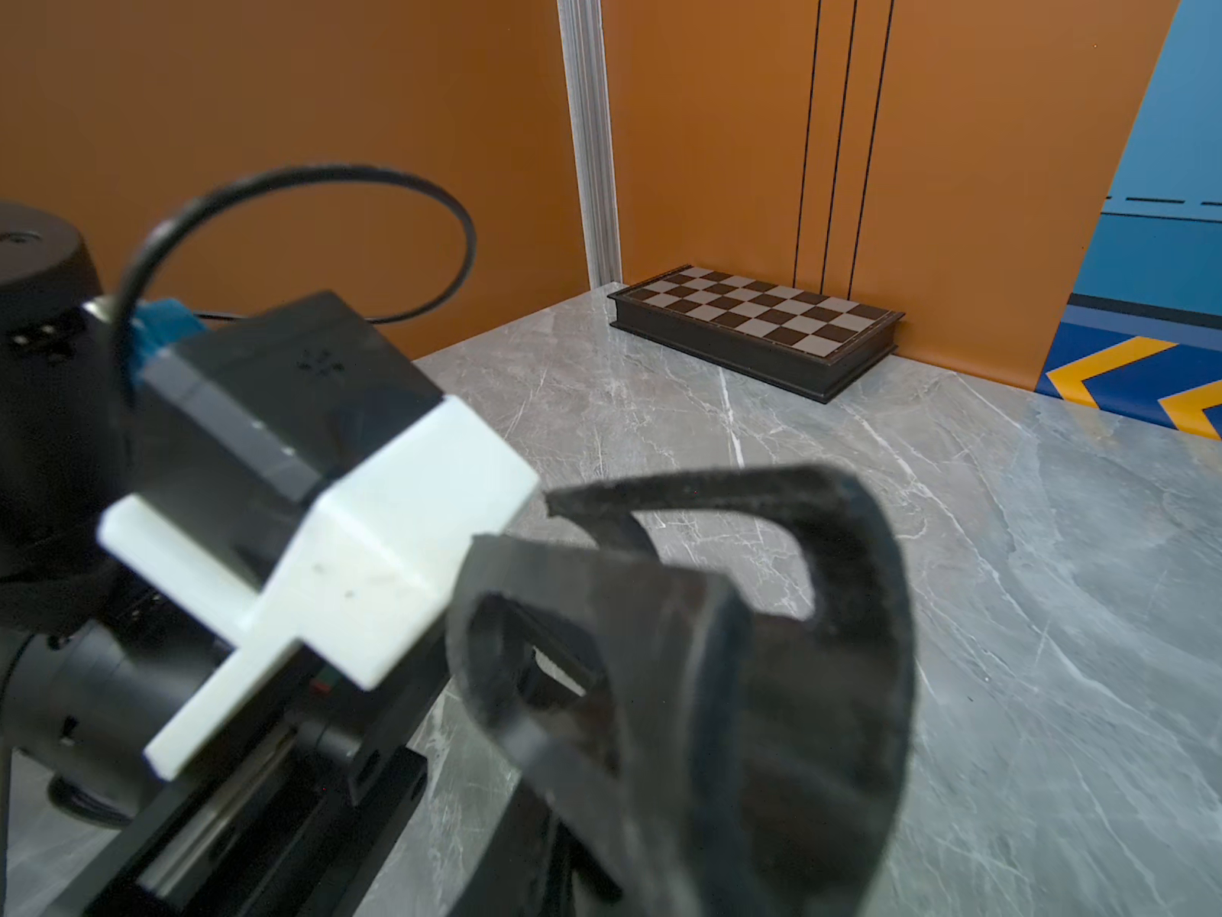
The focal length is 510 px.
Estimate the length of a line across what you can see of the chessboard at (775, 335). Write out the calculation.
True size ≈ 32.8 cm
Endpoints: (611, 294), (878, 361)
Apparent size = √((878 - 611)² + (361 - 294)²) = 275 px
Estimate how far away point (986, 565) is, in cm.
32.6
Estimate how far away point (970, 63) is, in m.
0.448
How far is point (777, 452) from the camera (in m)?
0.436
